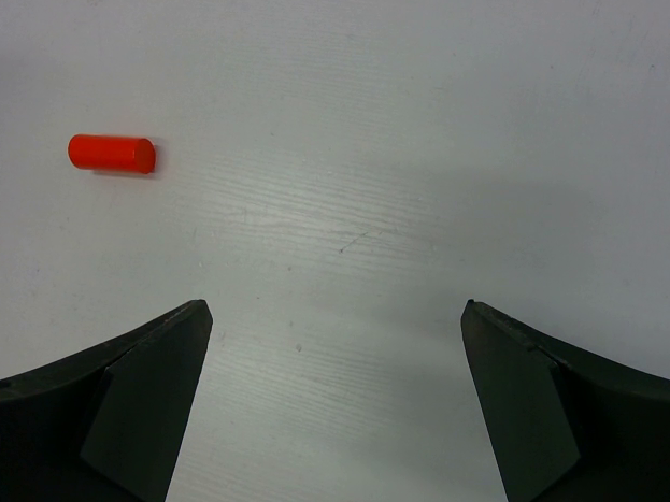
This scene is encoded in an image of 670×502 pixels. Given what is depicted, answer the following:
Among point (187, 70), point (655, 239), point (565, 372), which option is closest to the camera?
point (565, 372)

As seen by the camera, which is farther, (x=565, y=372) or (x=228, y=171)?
(x=228, y=171)

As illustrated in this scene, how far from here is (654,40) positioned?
0.809 feet

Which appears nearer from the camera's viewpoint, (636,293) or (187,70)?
(636,293)

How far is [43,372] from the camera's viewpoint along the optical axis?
0.277 ft

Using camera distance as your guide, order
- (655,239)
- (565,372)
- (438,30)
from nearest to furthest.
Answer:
(565,372) → (655,239) → (438,30)

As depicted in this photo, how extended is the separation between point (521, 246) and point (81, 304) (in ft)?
0.971

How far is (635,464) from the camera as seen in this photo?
6.2 cm

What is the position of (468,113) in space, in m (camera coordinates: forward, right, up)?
(0.261, 0.082, 0.085)

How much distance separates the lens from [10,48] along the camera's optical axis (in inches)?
12.39

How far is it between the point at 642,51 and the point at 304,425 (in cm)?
30.4

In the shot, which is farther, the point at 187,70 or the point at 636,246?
the point at 187,70

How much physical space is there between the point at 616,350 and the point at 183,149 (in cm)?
29.8

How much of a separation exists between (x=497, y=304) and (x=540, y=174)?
8.2 centimetres

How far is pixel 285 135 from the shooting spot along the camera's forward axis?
27.9 centimetres

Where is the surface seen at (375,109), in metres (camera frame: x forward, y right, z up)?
(0.270, 0.026, 0.091)

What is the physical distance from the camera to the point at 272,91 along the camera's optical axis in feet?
0.924

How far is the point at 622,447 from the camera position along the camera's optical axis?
6.4 cm

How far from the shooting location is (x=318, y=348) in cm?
26.8

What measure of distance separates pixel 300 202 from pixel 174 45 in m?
0.146

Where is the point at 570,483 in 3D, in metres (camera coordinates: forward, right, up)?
(0.079, 0.044, -0.044)

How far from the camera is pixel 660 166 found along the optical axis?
0.796ft

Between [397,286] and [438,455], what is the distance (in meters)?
0.104
